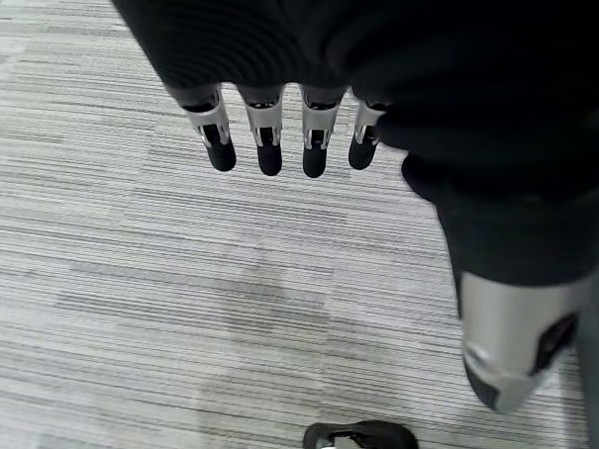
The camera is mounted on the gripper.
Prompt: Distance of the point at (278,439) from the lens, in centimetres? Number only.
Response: 50.7

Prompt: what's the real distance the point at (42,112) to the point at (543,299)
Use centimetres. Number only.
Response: 110.2

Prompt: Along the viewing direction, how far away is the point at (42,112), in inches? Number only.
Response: 33.1

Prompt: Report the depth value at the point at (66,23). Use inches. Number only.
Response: 39.5

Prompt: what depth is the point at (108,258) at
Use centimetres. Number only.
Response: 65.7

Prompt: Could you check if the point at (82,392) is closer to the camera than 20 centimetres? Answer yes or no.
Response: no

